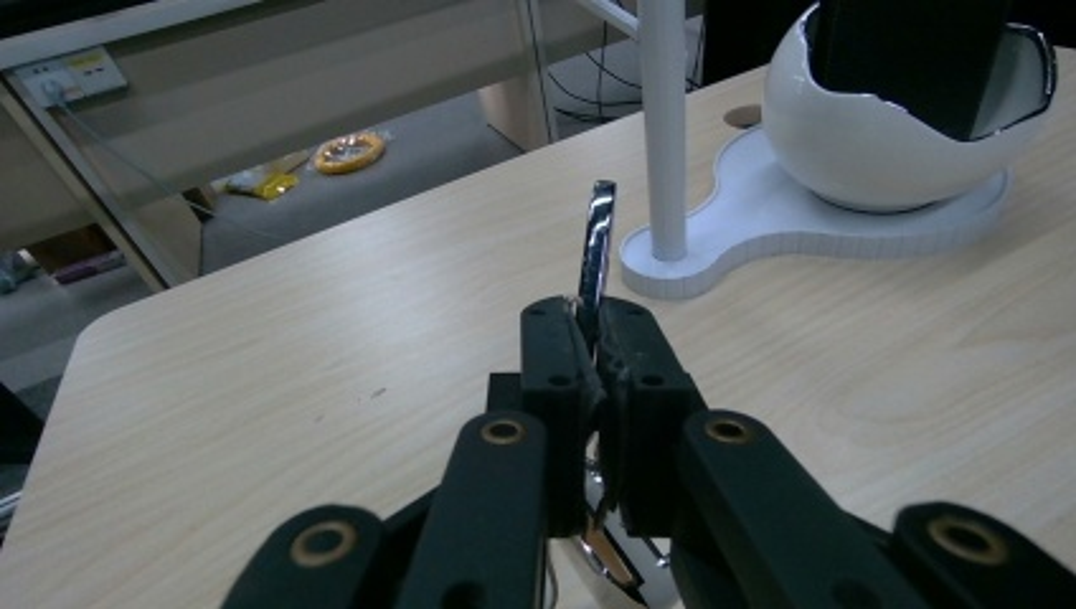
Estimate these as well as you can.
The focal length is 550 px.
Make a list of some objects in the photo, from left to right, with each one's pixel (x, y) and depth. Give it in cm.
1. white power strip: [90, 72]; 120.8 cm
2. yellow plastic bag: [262, 183]; 215.9 cm

